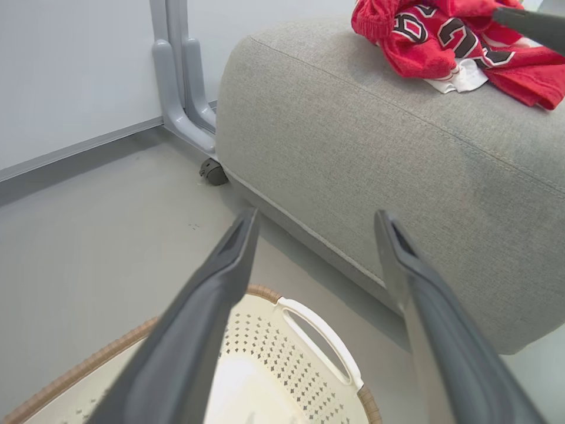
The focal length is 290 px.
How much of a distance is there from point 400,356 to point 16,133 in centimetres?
69.8

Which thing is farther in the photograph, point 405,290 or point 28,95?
point 28,95

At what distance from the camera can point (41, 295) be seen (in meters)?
0.43

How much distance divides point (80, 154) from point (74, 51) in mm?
243

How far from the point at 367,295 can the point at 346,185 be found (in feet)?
0.81

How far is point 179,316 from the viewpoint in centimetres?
6.6

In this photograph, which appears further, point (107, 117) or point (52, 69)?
point (107, 117)

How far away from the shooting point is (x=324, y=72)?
33.4 cm

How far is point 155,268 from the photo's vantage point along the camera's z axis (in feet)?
1.59

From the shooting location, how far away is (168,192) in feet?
1.98

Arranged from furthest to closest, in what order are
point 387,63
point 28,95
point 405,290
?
point 28,95 → point 387,63 → point 405,290

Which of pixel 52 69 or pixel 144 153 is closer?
pixel 52 69

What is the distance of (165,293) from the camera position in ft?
1.51

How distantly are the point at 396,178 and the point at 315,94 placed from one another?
0.449 ft

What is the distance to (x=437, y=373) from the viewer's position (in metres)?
0.06

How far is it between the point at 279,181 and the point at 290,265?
172mm

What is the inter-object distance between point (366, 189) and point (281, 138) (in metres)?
0.13

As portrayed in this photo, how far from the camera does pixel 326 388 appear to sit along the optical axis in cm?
30.5

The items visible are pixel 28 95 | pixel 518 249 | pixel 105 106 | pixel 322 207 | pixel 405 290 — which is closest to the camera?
pixel 405 290

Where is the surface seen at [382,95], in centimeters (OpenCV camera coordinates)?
(11.0, -12.8, 30.4)

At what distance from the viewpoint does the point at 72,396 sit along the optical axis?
250 mm

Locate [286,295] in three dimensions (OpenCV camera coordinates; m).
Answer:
(0.007, 0.137, 0.479)

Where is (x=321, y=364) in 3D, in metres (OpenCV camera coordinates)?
(0.040, 0.159, 0.300)
